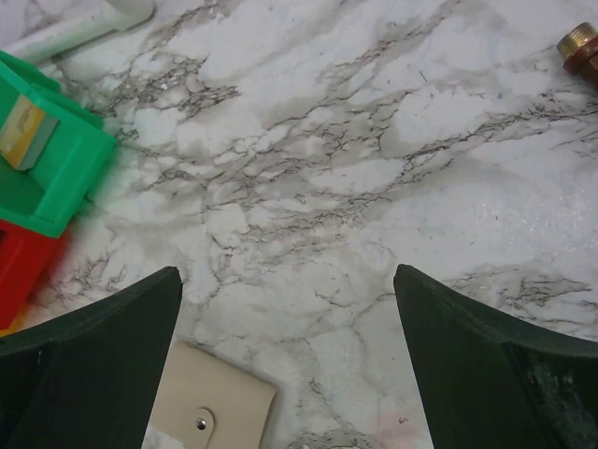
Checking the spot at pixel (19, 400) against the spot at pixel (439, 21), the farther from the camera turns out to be the spot at pixel (439, 21).
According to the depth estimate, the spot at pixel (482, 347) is 78 millimetres from the camera.
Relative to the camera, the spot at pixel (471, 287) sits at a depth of 258 millimetres.
